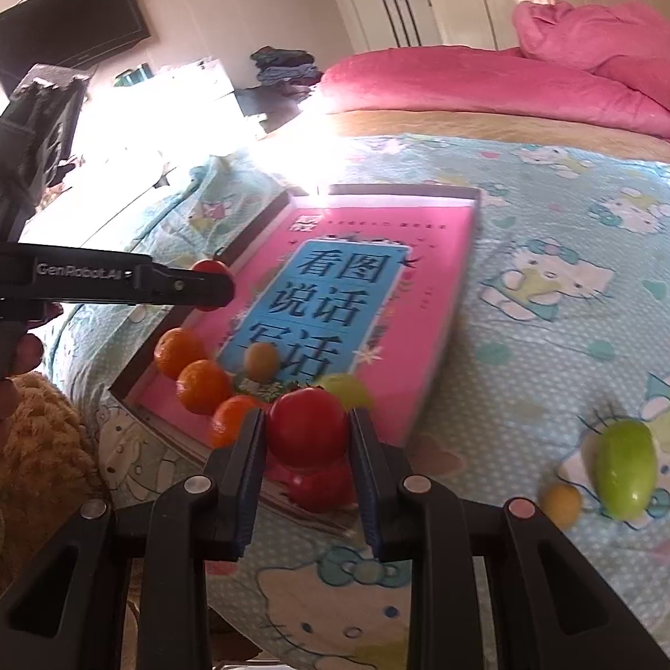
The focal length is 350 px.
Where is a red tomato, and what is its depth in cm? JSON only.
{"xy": [307, 431], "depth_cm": 10.6}
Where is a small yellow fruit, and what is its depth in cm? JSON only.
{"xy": [561, 503], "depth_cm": 13.1}
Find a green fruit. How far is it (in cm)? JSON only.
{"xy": [346, 387], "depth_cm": 18.4}
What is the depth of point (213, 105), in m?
1.312
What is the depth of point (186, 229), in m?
0.455
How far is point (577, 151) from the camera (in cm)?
34.0
